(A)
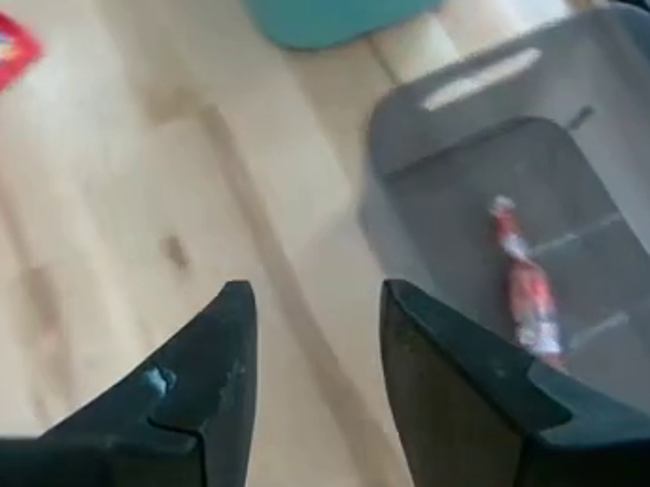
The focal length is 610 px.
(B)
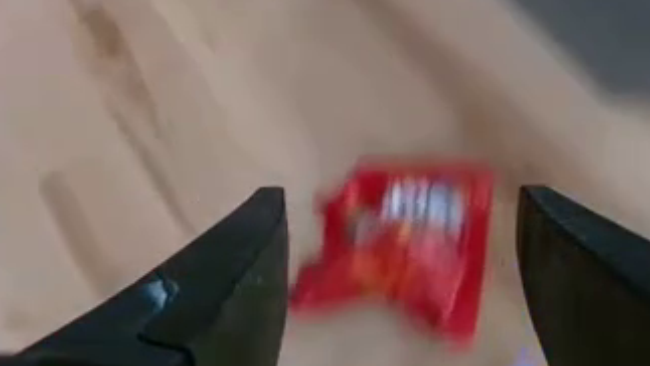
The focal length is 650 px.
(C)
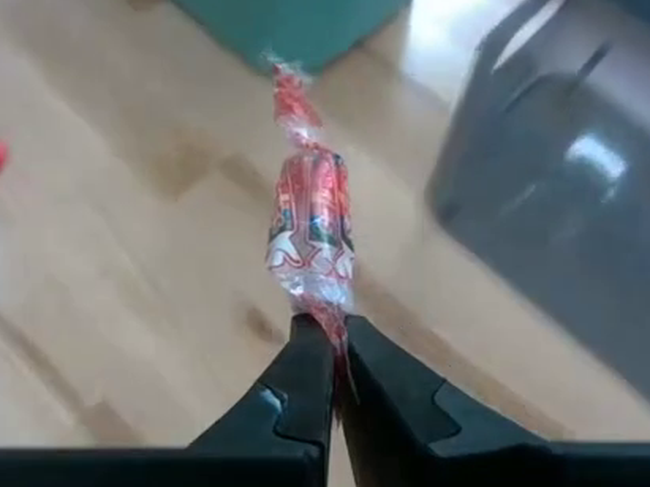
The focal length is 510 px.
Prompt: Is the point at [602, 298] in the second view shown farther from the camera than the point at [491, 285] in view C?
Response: No

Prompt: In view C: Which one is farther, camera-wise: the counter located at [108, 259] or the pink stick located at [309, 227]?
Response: The counter

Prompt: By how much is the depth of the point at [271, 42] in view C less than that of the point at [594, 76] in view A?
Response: 6.7 cm

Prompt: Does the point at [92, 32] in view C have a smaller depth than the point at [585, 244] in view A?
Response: Yes

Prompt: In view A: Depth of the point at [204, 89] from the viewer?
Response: 31.8 cm

